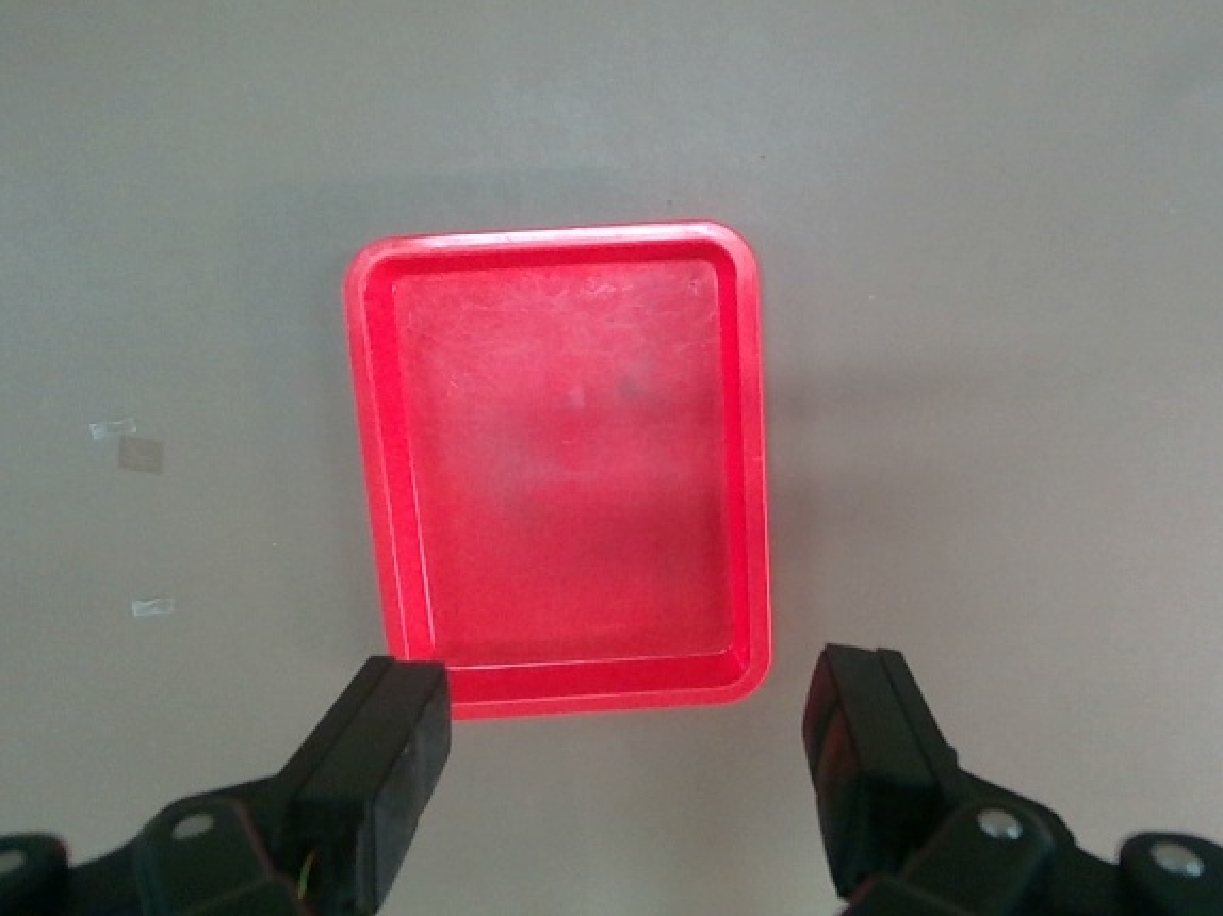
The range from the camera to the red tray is 56.5 cm.
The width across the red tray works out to 26.4 cm.
